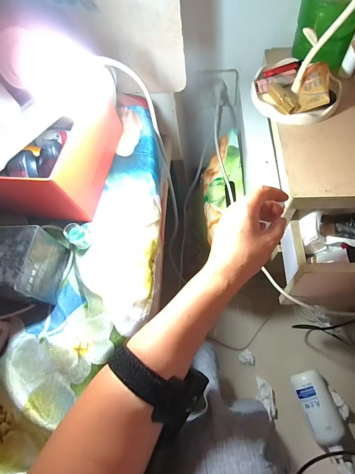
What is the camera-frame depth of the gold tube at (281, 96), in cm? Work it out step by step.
Edge pixels: (272, 82), (291, 113)
Physical span across the line of sight: about 6.2 cm
Span in the image = sqrt((291 - 272)^2 + (113 - 82)^2) = 36 px
Focal length: about 270 px
Distance = focal length * physical span / span in the image = 270 * 6.2 / 36 = 46.5 cm
